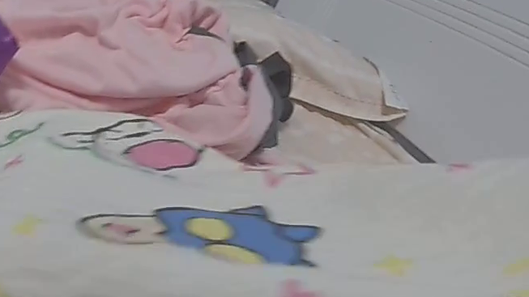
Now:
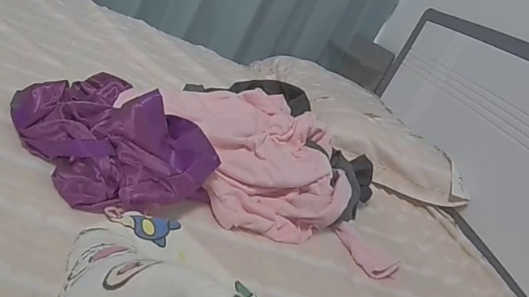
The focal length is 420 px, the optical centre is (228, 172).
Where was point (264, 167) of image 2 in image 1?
[118, 63]
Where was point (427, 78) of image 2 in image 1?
out of view
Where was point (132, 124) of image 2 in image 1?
out of view
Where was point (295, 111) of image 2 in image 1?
out of view
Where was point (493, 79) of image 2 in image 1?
out of view
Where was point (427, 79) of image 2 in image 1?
out of view
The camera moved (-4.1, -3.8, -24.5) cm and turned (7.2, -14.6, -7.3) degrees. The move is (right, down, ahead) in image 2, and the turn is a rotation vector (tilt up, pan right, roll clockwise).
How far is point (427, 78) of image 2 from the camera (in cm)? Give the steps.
Match in image 1: out of view, so can't triangulate
Estimated depth ≈ 118.2 cm
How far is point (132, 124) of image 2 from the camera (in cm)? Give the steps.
Match in image 1: out of view, so can't triangulate
Estimated depth ≈ 44.2 cm
